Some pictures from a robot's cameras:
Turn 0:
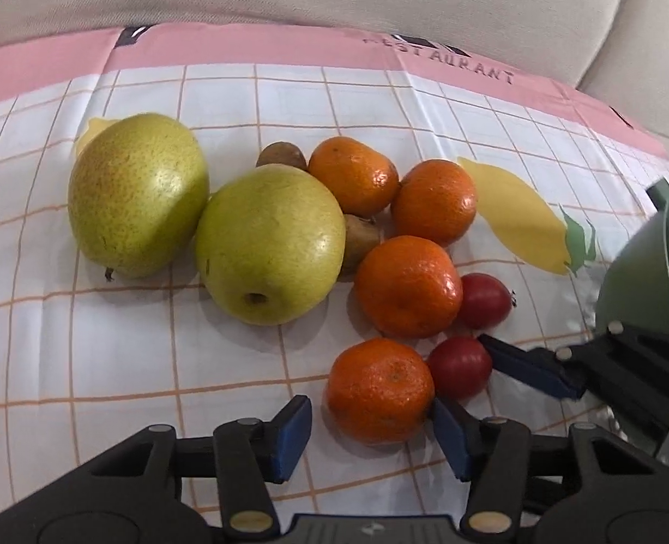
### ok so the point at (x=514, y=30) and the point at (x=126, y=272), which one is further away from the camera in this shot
The point at (x=514, y=30)

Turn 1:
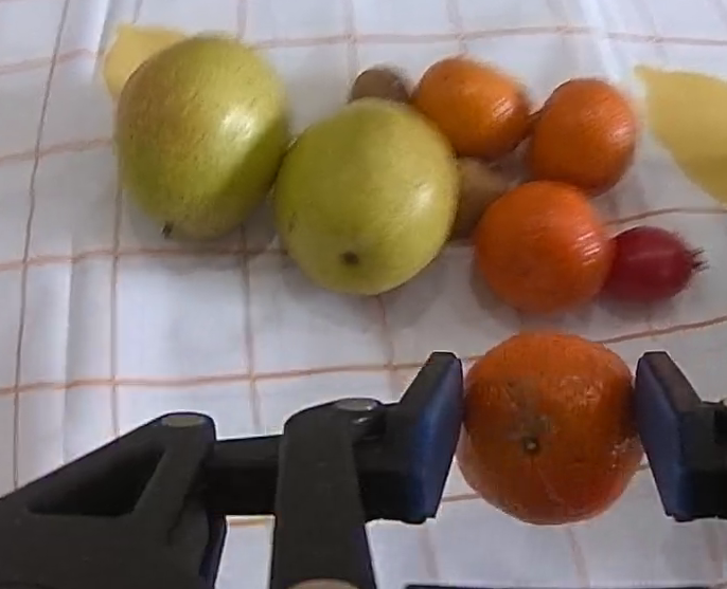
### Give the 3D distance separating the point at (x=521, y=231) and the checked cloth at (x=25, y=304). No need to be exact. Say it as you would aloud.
One hundred eighty-six millimetres

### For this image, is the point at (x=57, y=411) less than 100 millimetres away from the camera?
No

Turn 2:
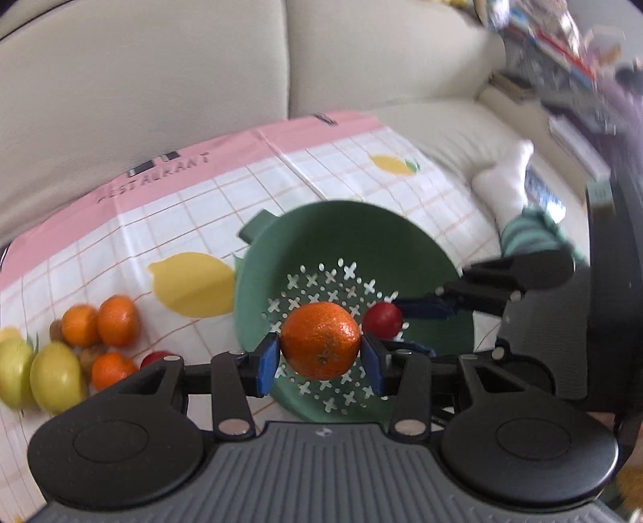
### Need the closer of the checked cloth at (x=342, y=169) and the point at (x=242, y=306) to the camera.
The point at (x=242, y=306)

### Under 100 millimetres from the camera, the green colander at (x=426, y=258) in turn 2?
No

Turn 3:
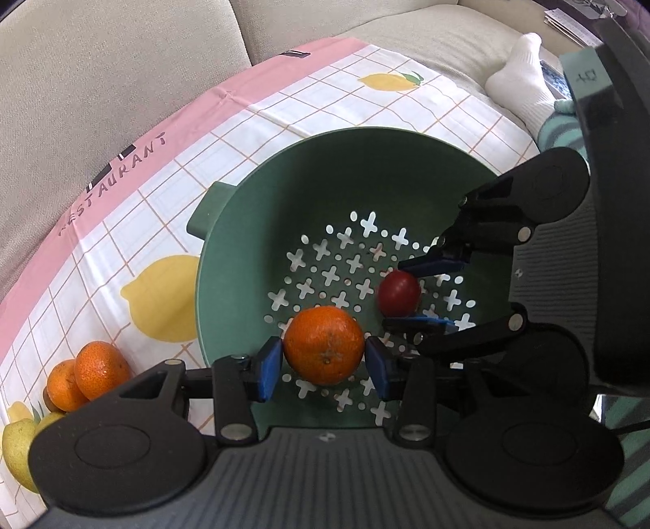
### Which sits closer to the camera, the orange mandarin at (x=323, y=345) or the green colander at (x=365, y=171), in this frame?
The orange mandarin

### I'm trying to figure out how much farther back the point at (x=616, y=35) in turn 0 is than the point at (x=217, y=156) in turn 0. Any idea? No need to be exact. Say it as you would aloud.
One hundred seventy-eight millimetres

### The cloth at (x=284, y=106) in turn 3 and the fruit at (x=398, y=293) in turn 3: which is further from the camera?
The cloth

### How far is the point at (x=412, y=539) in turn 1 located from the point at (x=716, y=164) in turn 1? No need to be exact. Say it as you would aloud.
Two hundred eight millimetres

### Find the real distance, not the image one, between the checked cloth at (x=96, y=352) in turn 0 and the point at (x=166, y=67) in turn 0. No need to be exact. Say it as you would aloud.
Two hundred three millimetres

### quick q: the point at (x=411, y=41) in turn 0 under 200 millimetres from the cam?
No

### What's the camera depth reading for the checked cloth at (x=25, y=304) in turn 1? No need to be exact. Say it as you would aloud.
Two hundred eighty-two millimetres

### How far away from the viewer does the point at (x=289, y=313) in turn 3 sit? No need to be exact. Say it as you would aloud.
Two hundred fifteen millimetres

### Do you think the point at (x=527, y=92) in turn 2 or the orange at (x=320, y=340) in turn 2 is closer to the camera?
The orange at (x=320, y=340) in turn 2

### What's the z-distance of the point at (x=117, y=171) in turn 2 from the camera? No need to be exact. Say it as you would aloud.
Three hundred fifty-seven millimetres

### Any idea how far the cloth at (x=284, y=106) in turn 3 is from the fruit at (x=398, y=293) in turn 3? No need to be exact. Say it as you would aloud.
Two hundred forty-four millimetres

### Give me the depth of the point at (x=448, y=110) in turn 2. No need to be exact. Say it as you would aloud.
Six hundred fifty-nine millimetres

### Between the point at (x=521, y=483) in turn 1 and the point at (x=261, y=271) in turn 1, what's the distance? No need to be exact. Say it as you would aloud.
One hundred seventy-five millimetres

